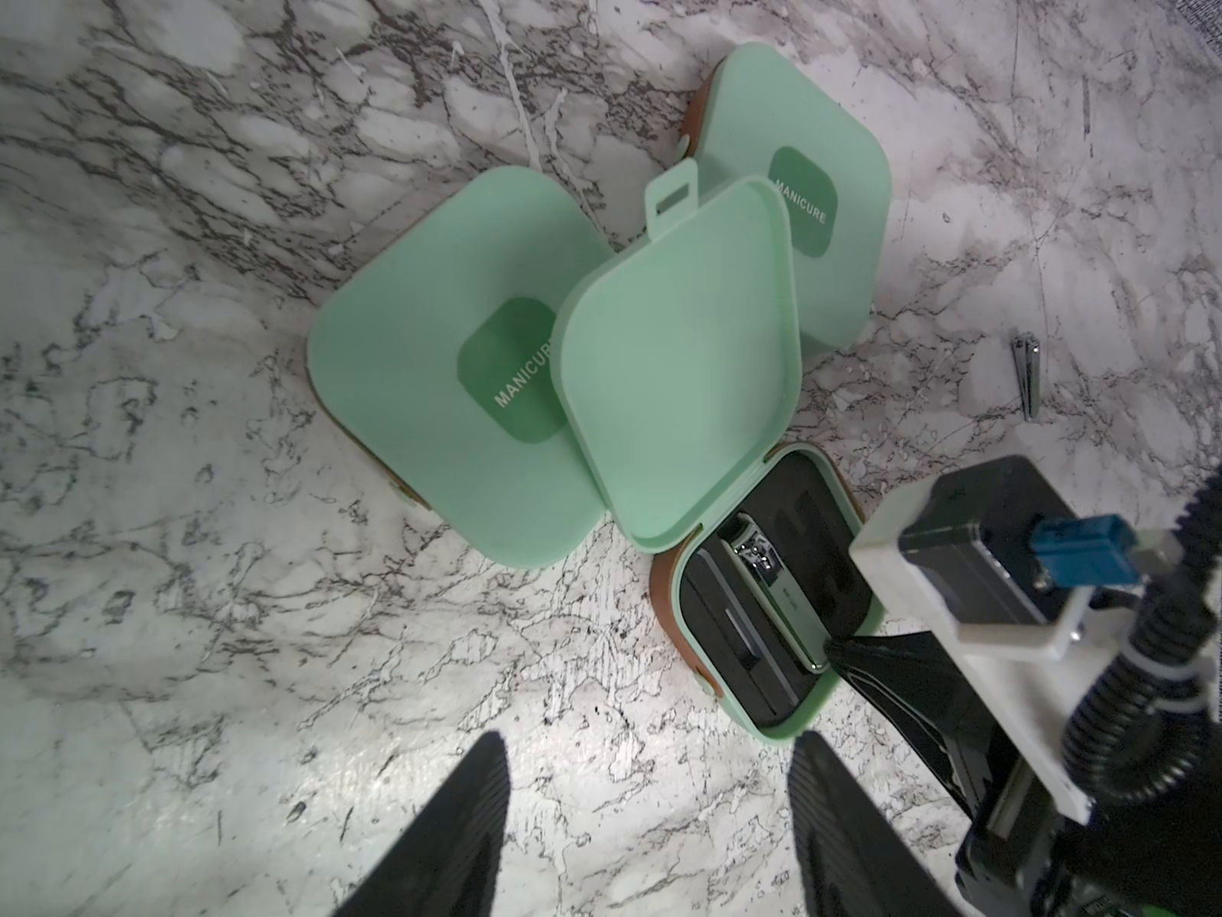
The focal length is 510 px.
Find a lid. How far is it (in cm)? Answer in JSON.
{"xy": [677, 361], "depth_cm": 17.7}
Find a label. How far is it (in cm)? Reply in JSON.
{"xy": [804, 186], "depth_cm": 22.7}
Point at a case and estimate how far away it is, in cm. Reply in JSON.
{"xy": [764, 125], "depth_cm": 21.8}
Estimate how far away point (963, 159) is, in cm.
32.1
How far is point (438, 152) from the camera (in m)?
0.185
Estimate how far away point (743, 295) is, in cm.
18.8
